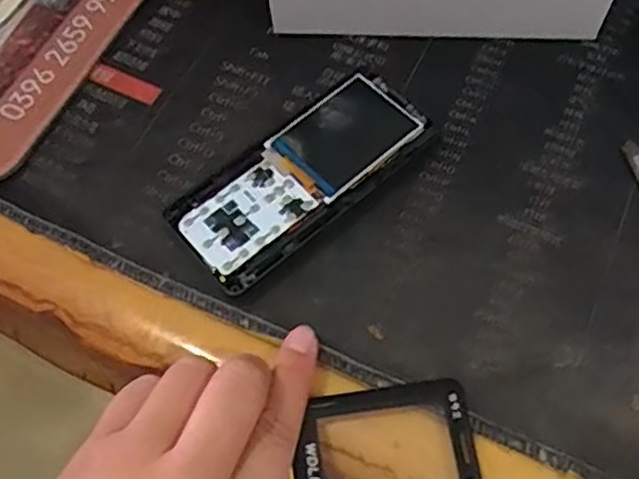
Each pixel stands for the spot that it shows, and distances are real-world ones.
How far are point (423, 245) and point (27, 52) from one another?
227mm

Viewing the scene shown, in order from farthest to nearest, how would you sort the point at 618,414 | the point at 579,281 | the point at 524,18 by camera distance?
the point at 524,18 > the point at 579,281 > the point at 618,414

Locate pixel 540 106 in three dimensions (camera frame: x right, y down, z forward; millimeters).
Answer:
(108, -65, 332)

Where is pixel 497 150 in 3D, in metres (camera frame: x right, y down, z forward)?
(0.084, -0.042, 0.321)

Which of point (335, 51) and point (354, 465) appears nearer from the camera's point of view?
point (354, 465)

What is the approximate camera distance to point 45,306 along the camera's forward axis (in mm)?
304

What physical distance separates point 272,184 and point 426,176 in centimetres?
7.2

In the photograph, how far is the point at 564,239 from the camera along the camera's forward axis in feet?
0.98

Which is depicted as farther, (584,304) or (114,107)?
(114,107)

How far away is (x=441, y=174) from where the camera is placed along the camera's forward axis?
0.32 metres

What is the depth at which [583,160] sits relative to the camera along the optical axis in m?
0.32

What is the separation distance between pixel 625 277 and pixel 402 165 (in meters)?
0.11

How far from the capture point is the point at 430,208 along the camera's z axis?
309 mm

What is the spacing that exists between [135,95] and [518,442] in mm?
244

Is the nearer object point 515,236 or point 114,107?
point 515,236

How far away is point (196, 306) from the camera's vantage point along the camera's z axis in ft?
0.96

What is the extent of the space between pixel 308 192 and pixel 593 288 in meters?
0.13

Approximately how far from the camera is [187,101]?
34.4cm

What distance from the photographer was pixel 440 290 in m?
0.29

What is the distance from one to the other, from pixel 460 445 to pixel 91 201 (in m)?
0.20

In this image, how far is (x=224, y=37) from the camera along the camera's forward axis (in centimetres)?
36.1

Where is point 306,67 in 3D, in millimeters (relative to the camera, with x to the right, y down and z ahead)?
(-7, -88, 351)

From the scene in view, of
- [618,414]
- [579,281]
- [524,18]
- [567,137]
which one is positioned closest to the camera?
[618,414]
